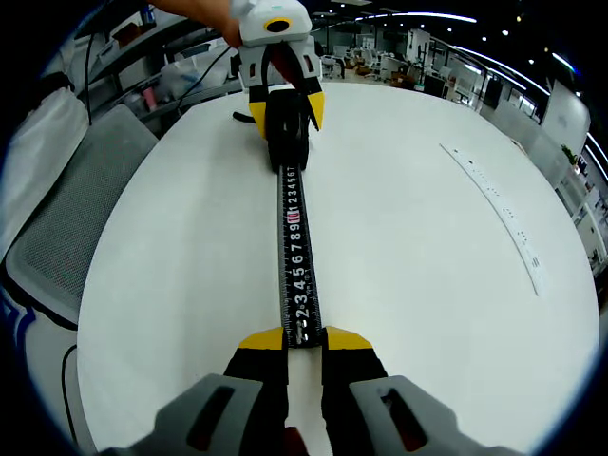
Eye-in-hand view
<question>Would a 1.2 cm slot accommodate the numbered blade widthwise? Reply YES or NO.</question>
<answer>NO</answer>
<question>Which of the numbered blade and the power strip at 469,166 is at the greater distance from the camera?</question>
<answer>Farther: the power strip</answer>
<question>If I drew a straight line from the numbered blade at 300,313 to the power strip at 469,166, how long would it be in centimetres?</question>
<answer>roughly 34.9 cm</answer>
